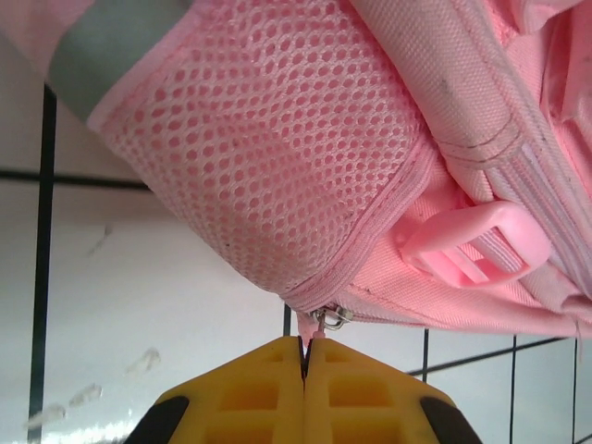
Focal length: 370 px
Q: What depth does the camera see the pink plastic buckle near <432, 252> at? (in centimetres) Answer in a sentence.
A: The pink plastic buckle near <432, 252> appears at a camera distance of 10.6 centimetres.
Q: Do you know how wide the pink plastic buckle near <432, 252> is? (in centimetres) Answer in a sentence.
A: The pink plastic buckle near <432, 252> is roughly 3.9 centimetres across.
